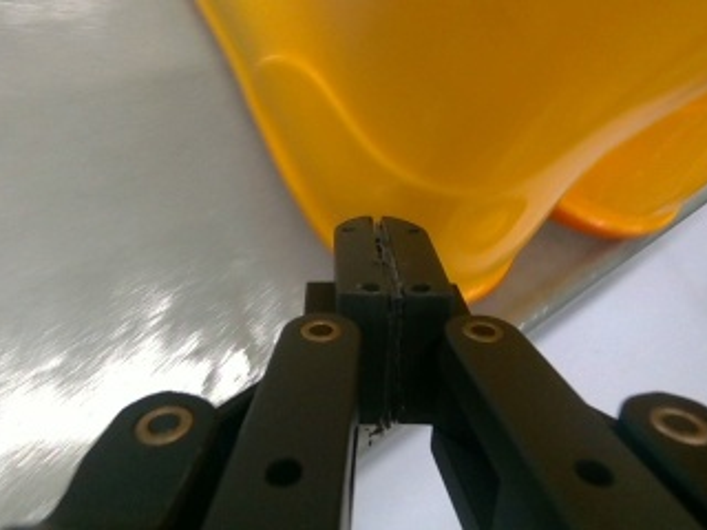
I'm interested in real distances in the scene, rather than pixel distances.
### Distance of point [509, 345] relative to point [701, 316]?
17.1 inches

### Tell me how far into the scene point [701, 316] sits, measured from the camera.
16.2 inches

### Taking point [317, 478] as the reference, how far behind it is point [509, 345] in depth?
1.0 inches

### Checking: how far is point [697, 226] from point [160, 367]?
18.7 inches

### What's the z-distance of point [91, 469] from the camera?
2.1 inches

### What's the camera depth reading for point [387, 484]?
11.7 inches

### Guess how far point [697, 226] is from the lens.
17.6 inches

### What distance is point [160, 367] from the camera at?
10.7 inches

